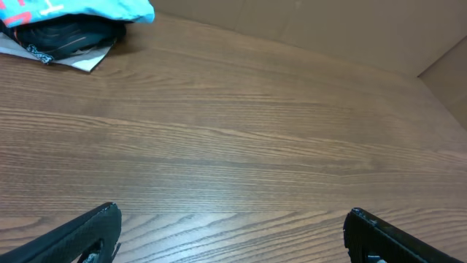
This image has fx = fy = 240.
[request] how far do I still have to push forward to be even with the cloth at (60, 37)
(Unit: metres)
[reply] 0.334
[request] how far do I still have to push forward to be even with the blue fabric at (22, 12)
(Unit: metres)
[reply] 0.307
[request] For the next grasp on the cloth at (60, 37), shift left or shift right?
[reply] left
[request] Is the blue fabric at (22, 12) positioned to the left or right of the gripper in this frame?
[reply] left
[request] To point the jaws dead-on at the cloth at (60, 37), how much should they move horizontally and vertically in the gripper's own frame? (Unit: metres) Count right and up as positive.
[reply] -0.279, 0.043
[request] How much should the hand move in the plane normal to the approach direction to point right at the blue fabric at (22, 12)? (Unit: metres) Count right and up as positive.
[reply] -0.304, 0.078
